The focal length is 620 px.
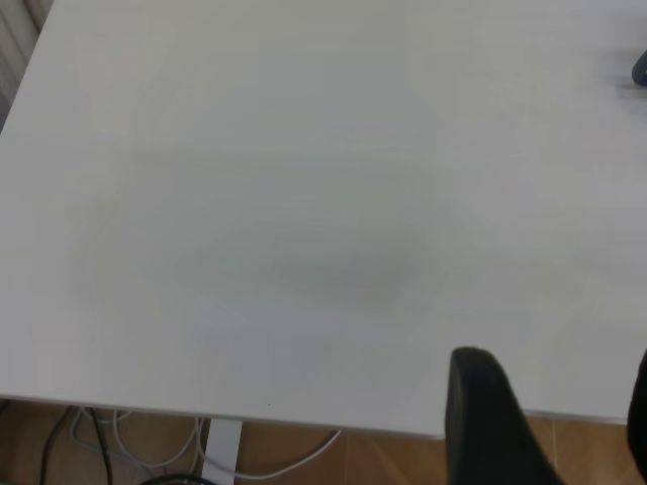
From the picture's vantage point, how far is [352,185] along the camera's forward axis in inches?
21.15

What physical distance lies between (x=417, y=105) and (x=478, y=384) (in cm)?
50.1

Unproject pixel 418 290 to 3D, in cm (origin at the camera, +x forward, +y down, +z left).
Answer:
(48.8, 3.2, -6.9)

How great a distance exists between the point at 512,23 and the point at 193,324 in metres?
0.432

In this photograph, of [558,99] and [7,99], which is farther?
[7,99]

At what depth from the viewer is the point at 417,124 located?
56.9 centimetres

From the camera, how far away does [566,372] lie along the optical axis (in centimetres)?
45.1

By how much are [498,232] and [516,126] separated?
0.117m

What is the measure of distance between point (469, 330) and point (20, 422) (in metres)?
1.029

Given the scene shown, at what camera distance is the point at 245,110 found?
574 mm

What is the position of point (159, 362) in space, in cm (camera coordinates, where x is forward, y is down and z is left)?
(46.0, 8.3, 12.6)

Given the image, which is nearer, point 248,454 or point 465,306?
point 465,306

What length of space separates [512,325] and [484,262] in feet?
0.188

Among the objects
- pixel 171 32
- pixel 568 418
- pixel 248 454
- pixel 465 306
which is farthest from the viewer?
pixel 248 454

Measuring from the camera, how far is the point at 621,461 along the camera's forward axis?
1125 mm

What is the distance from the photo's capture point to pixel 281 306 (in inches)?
18.96

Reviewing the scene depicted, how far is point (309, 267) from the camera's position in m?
0.499

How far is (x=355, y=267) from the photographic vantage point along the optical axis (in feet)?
1.635

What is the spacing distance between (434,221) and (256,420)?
21.7cm

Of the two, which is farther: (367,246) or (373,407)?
(367,246)

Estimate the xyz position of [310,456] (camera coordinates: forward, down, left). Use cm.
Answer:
(114.4, 38.0, 3.6)

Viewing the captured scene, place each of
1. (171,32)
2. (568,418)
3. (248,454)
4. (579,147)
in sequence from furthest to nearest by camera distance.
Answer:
(248,454), (171,32), (579,147), (568,418)

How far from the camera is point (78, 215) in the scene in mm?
522
